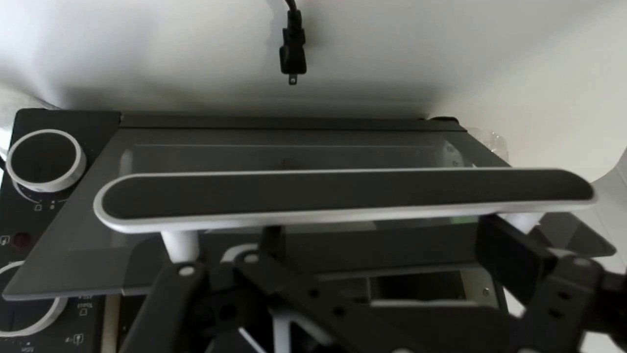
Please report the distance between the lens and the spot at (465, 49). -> about 28.5 centimeters
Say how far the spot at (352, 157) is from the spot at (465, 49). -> about 12.5 centimeters
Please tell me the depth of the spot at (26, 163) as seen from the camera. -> about 24.2 centimeters
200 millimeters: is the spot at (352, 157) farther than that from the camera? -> yes
